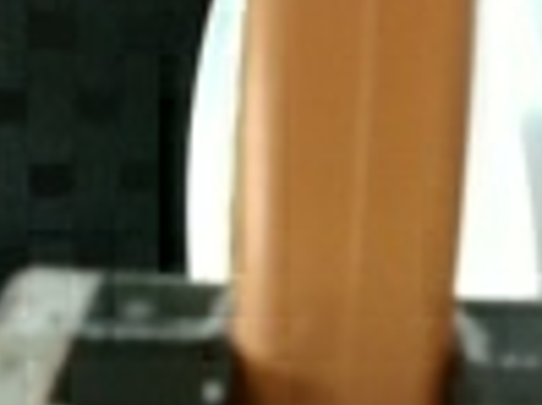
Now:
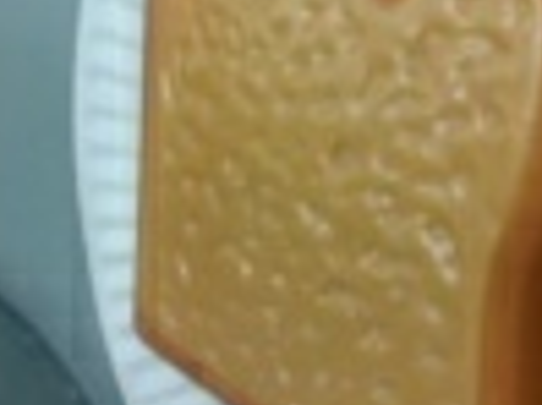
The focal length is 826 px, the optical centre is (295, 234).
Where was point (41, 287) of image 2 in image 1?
out of view
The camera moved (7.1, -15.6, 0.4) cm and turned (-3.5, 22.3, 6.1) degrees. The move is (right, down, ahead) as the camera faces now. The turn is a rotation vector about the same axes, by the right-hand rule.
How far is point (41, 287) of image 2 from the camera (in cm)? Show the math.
Match in image 1: out of view, so can't triangulate
Estimated depth ≈ 26.6 cm
